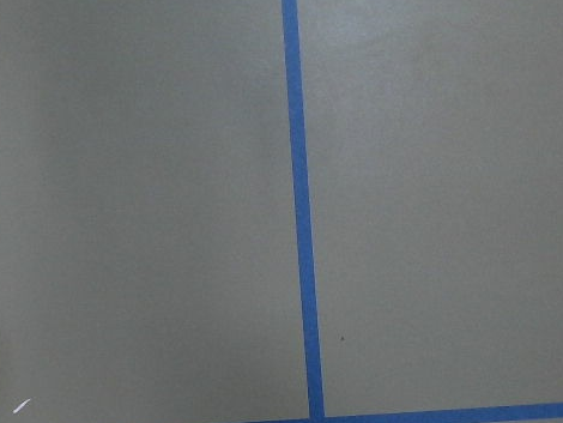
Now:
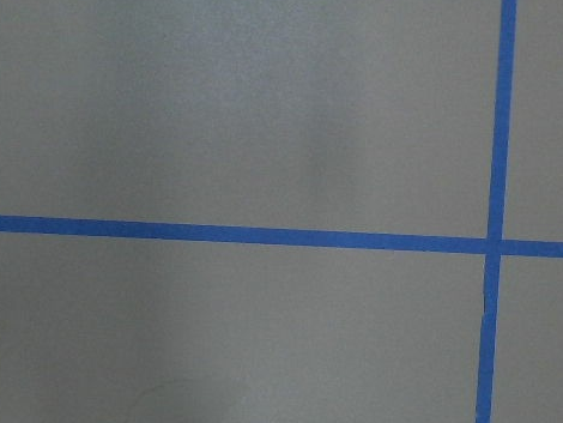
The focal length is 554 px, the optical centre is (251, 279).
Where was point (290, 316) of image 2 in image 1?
out of view
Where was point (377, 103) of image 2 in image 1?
out of view
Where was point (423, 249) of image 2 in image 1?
out of view
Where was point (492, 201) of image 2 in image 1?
out of view
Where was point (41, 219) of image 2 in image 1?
[490, 408]
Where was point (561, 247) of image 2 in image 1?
out of view
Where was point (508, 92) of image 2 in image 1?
out of view
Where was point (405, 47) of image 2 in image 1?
out of view
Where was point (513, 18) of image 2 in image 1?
out of view
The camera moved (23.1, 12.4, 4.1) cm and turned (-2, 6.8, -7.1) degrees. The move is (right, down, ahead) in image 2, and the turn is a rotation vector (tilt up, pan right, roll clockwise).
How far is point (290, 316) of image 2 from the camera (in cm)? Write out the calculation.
Match in image 1: out of view, so can't triangulate
Depth by eye ~ 34.9 cm
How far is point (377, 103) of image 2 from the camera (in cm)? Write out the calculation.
Match in image 1: out of view, so can't triangulate
Depth by eye ~ 34.6 cm
